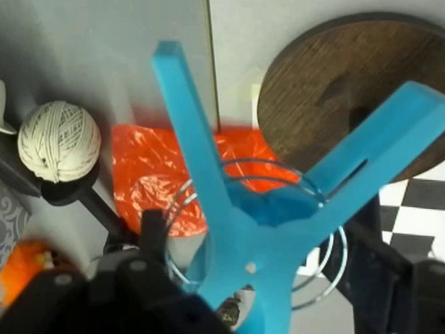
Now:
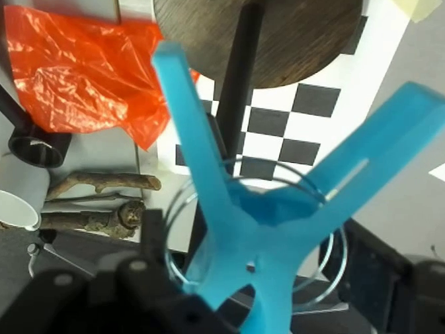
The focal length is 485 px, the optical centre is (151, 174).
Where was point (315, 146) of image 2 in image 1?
[429, 239]
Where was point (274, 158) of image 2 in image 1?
hidden
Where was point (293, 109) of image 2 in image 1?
[403, 203]
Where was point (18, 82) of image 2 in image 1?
[117, 193]
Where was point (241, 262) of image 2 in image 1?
moved
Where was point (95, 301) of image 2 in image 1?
on the gripper
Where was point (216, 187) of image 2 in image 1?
moved
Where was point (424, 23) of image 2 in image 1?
out of view
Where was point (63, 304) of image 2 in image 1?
on the gripper
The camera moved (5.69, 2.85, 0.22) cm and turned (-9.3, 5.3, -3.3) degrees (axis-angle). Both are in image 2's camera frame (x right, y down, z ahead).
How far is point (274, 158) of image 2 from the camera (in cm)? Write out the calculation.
In image 1: hidden, so can't triangulate
Depth by eye ~ 55.4 cm
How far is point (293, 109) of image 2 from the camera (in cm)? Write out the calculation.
In image 1: (403, 203)
Lens distortion: small
Corrected for the turn = (403, 203) rotated by (9.3, -5.3, 3.3) degrees = (349, 137)
Shift in x = 349 - 293 = 56 px
Pixels from centre = 349 - 151 = 198 px
Depth = (focal length * move right - pixels from centre * move ahead) / shift = (485 * 5.69 - 198 * 0.22) / 56 = (2759.65 - 43.56) / 56 = 2716.09 / 56 = 48.5 cm
